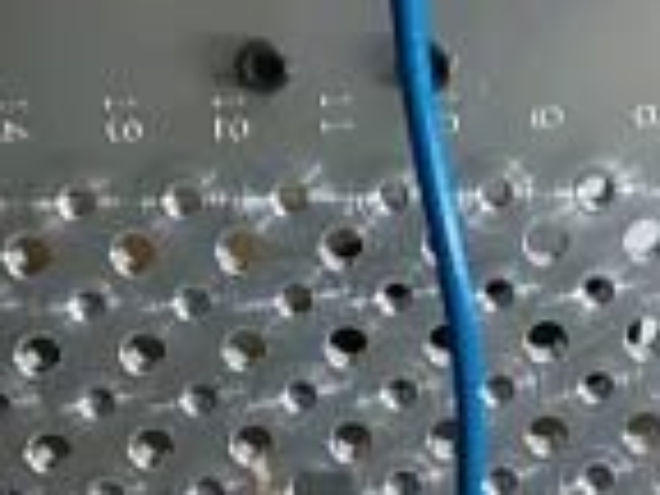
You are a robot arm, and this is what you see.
Tell me the distance between the spot at [566, 29] and the spot at [144, 451]. Measure in millimeters. Answer in a sentence. The real-world distance between the spot at [566, 29] and the spot at [144, 451] is approximately 119 millimetres.
Can you tell how far the spot at [144, 451] is from the camera in millimeters? Answer in a sentence. The range from the camera to the spot at [144, 451] is 284 millimetres.
What is the distance between the spot at [657, 423] and the spot at [240, 71], measured point to point in millimeters? Answer in a sentence. A string stretched from the spot at [657, 423] to the spot at [240, 71] would measure 109 millimetres.
Estimate the distance from the camera to the spot at [11, 84]. Measure in millimeters. Answer in a sentence. Measured from the camera, the spot at [11, 84] is 268 millimetres away.
So how far away from us is the spot at [566, 29] in this picture in millimeters? Answer in a sentence. The camera sees the spot at [566, 29] at a depth of 260 millimetres.
